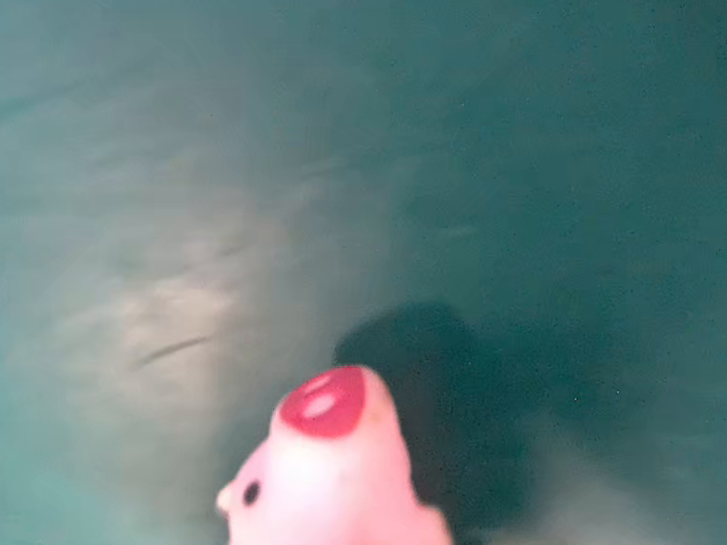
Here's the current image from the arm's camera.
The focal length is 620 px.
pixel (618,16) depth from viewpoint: 8.6 centimeters
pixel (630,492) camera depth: 10.1 centimeters
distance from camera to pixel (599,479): 10.1 centimeters
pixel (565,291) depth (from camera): 9.6 centimeters
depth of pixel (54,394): 10.9 centimeters
